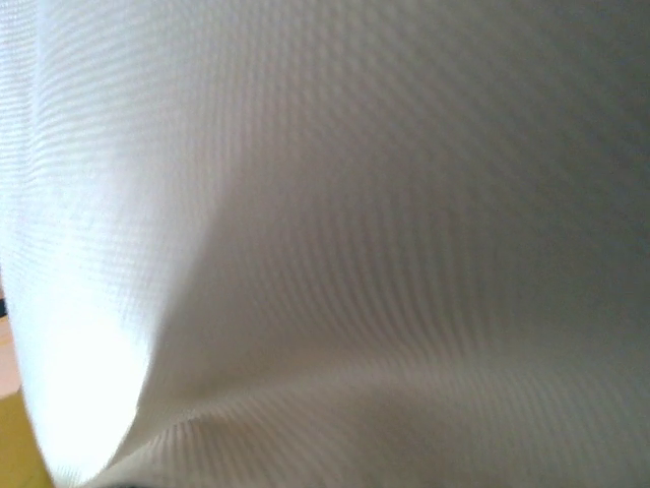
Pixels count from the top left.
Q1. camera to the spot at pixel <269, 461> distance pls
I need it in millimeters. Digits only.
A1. 58

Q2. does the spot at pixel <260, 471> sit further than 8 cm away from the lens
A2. no

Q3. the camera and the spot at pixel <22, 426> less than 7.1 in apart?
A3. yes

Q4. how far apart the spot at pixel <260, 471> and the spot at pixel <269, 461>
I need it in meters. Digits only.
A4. 0.002

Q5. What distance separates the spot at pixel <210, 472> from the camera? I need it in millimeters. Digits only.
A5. 58

